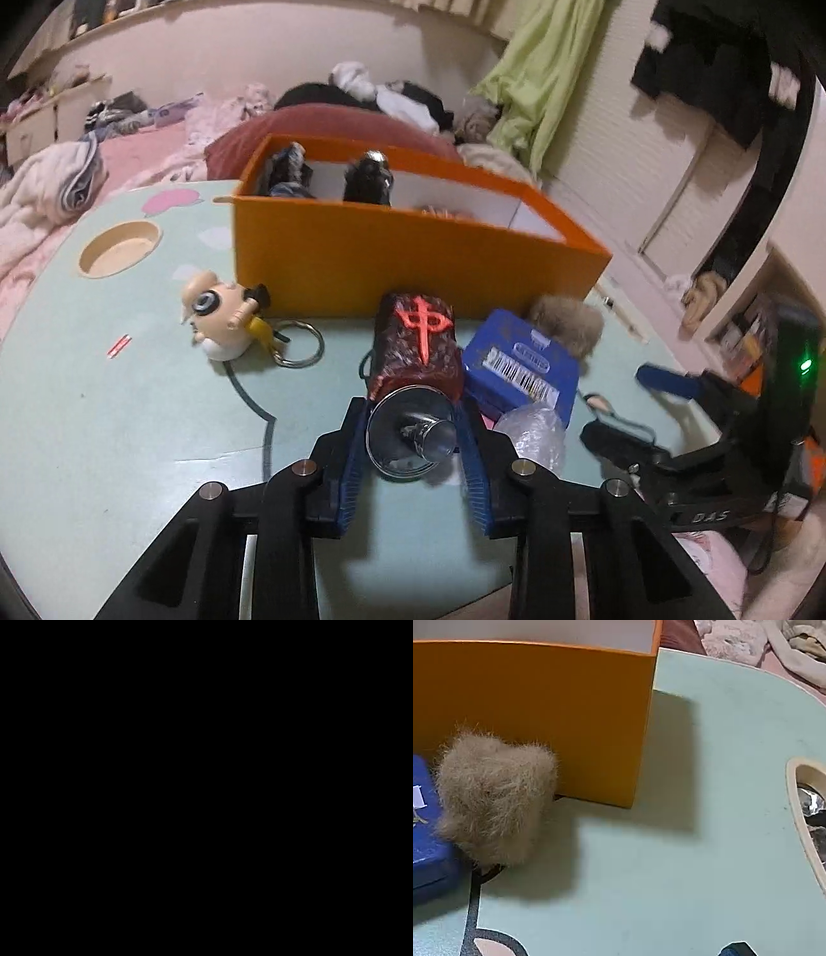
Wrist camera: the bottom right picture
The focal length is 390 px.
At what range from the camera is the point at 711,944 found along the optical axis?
0.133 meters

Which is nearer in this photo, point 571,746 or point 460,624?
point 571,746

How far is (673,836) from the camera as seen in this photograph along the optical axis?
0.171m

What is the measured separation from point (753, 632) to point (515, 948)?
861mm

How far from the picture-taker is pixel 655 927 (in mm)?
136

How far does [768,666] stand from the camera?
0.734 metres

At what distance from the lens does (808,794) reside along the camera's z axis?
0.211 meters

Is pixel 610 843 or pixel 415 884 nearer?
pixel 415 884

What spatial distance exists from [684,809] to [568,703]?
0.243ft

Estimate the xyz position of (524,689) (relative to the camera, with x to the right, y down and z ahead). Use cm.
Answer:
(-3.6, -3.9, 14.9)

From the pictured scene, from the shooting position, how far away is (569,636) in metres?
0.258

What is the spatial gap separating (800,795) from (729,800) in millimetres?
51

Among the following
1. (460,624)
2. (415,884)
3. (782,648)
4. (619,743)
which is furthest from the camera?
(782,648)

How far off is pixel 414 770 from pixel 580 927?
9.6 centimetres

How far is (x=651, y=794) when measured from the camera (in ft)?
0.622

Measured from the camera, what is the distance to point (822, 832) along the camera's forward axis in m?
0.188

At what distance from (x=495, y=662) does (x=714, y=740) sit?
13.9 centimetres

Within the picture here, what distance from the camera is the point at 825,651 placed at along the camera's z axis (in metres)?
0.764

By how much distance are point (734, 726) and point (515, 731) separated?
147 millimetres

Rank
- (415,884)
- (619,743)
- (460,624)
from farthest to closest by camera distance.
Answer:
(460,624)
(619,743)
(415,884)

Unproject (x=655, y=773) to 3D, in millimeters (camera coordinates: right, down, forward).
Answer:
(18, -8, 202)

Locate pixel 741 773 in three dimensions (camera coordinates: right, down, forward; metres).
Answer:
(0.068, -0.009, 0.212)

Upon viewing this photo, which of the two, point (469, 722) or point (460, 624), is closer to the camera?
point (469, 722)
